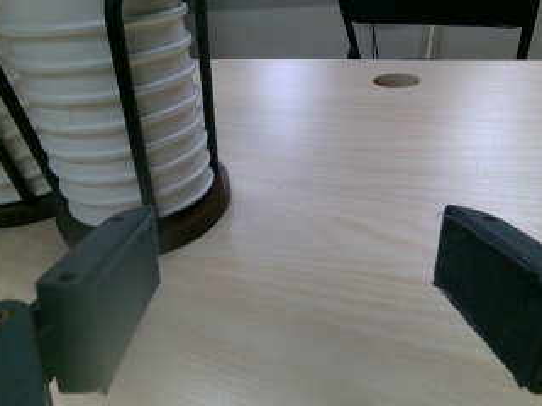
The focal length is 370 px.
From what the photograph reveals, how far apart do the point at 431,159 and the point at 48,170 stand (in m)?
0.241

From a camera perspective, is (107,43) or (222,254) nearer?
(107,43)

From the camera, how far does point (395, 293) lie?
0.163 m

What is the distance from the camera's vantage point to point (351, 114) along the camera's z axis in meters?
0.333

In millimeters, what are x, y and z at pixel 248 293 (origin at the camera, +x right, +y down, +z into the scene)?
(-11, 42, 171)

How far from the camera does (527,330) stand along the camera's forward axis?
6.7 centimetres

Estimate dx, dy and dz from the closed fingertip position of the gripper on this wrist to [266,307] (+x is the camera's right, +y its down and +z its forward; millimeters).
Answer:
(-9, 40, 51)

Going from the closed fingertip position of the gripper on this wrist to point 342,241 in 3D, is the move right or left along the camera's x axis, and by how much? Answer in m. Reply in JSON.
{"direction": "right", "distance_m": 0.031}

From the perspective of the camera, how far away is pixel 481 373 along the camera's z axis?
131mm

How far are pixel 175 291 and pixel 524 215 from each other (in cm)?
18.6

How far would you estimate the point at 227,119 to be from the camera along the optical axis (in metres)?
0.352

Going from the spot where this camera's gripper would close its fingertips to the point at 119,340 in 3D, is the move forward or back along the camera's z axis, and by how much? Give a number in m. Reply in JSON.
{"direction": "back", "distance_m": 0.035}

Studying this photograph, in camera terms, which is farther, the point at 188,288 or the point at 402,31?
the point at 402,31

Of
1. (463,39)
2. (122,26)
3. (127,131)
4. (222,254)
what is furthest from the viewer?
(463,39)

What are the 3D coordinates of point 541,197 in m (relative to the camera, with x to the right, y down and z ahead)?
(0.153, -0.003, 0.210)

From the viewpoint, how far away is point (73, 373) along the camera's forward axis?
0.223ft

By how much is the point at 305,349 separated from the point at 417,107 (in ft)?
0.869

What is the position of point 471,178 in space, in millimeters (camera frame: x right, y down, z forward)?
(125, -15, 231)

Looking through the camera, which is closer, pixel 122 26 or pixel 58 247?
pixel 122 26

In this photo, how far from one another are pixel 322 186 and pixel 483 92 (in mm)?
220

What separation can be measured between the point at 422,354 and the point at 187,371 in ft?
0.295

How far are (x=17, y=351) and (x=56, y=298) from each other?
1.2 centimetres

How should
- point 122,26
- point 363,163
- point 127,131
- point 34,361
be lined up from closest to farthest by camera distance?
1. point 34,361
2. point 122,26
3. point 127,131
4. point 363,163

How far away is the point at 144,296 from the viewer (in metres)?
0.094

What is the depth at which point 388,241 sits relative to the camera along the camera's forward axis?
7.52 inches

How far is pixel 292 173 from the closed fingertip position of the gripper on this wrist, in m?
0.147

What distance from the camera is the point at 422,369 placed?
0.134 m
